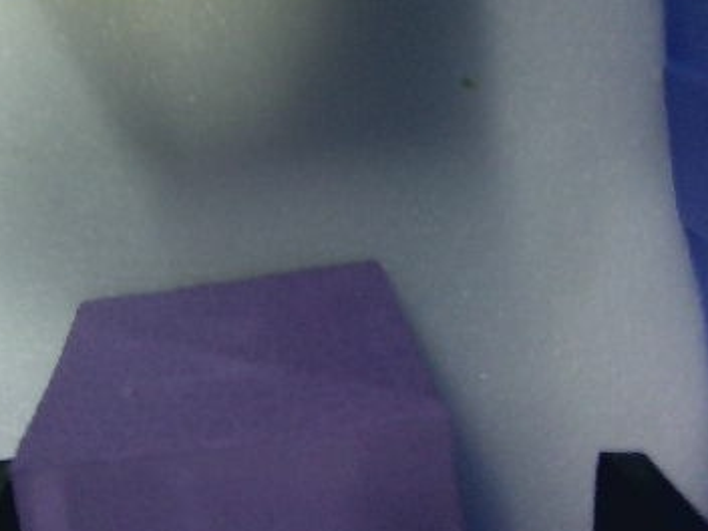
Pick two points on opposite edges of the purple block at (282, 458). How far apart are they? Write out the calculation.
Actual size ≈ 5.8 cm
Endpoints: (16, 488), (452, 440)
Apparent size = sqrt((452 - 16)^2 + (488 - 440)^2) = 439 px
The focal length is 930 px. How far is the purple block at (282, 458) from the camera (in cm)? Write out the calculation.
Depth = focal length * actual size / apparent size = 930 * 5.8 / 439 = 12.3 cm
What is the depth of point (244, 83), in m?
0.17
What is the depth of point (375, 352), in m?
0.14
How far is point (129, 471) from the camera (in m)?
0.12
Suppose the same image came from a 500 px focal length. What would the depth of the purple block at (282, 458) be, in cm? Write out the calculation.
Depth = focal length * actual size / apparent size = 500 * 5.8 / 439 = 6.6 cm
